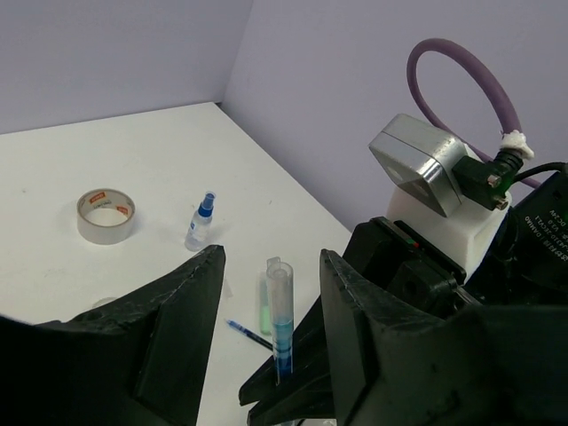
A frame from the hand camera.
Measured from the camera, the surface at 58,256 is 52 cm away.
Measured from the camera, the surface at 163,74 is 79 cm away.
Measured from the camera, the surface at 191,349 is 10 cm away.
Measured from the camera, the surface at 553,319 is 3 cm away.
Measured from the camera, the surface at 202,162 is 79 cm away.
